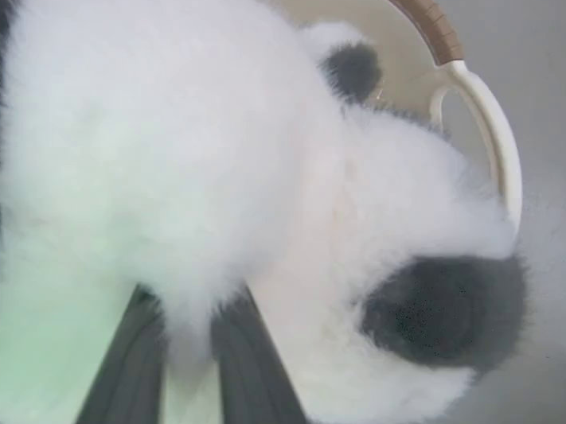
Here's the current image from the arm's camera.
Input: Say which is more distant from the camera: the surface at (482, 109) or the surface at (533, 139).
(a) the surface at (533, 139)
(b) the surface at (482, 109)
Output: a
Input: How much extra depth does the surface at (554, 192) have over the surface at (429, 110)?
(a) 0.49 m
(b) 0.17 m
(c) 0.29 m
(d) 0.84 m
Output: b
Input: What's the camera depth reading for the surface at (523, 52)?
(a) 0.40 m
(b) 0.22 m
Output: a
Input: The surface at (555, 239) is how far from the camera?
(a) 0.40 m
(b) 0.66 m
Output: a
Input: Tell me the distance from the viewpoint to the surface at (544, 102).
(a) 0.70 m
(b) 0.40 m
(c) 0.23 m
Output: b
